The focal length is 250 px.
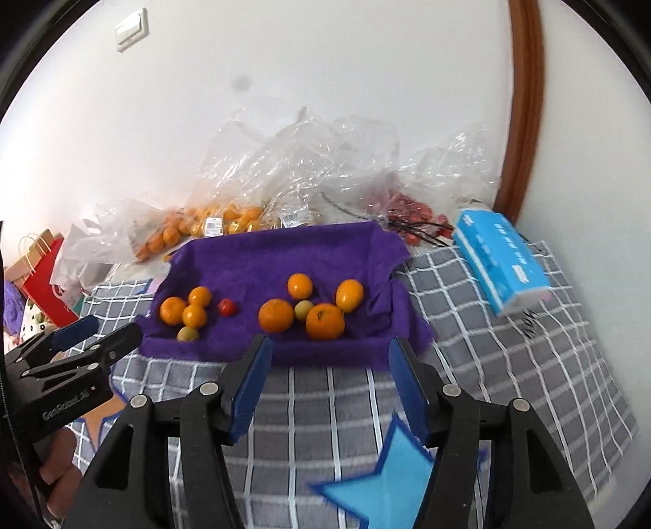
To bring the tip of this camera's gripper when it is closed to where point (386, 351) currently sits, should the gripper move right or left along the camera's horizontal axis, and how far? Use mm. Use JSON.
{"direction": "right", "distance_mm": 55}

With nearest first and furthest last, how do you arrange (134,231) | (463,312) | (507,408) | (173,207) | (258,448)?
(507,408) < (258,448) < (463,312) < (134,231) < (173,207)

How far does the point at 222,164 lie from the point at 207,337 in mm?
297

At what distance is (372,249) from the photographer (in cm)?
35.6

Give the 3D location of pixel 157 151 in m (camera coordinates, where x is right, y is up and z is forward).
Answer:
(-0.377, 0.273, 0.402)

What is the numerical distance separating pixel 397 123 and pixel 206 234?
42.9 cm

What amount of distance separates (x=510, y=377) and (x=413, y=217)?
289 mm

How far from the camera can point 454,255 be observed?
1.118 feet

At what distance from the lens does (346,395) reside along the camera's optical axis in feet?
0.775

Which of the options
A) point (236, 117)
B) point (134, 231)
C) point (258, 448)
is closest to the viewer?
point (258, 448)

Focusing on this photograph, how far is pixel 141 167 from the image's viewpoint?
0.418 metres

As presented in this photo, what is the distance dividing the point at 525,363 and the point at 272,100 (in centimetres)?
56.2

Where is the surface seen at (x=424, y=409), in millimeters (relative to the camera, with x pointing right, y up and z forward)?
(29, -41, 67)

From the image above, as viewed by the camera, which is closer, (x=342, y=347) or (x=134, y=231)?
(x=342, y=347)

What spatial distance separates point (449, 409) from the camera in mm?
65

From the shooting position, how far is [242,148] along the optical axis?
37.3cm

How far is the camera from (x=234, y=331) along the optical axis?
0.298 meters

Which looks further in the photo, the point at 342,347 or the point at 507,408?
the point at 342,347

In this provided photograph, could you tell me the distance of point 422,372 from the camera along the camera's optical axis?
0.269 ft

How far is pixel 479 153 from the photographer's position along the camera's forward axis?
346 millimetres

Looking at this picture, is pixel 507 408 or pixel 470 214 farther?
pixel 470 214

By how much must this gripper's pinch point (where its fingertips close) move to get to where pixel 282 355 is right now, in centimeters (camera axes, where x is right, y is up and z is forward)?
(-5.1, -4.6, 12.1)

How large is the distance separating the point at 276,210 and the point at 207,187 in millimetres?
154

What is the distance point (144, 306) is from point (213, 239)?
173 millimetres

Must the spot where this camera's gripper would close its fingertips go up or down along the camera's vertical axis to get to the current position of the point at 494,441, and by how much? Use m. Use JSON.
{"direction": "down", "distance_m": 0.019}

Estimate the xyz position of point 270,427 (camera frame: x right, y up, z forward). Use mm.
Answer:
(-60, -152, 217)

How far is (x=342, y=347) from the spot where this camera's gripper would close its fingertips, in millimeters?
118
